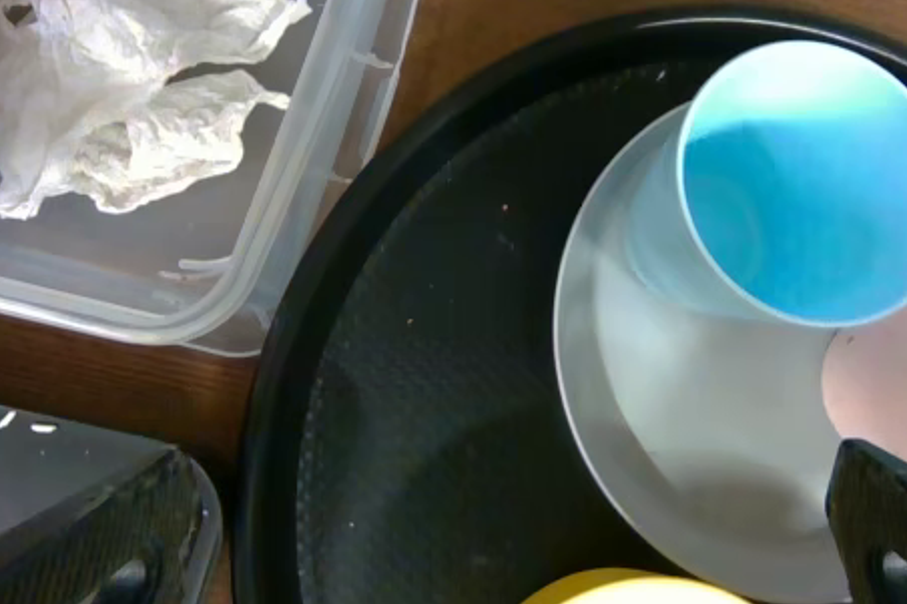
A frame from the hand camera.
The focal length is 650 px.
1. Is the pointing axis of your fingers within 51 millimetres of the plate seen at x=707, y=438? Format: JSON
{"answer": false}
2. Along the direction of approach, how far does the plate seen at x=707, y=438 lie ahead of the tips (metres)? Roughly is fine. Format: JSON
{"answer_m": 0.12}
